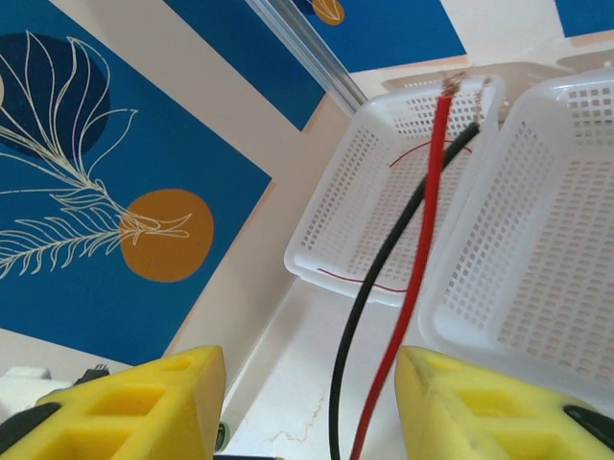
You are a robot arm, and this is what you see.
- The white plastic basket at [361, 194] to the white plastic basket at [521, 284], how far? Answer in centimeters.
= 30.9
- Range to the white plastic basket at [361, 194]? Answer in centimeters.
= 68.1
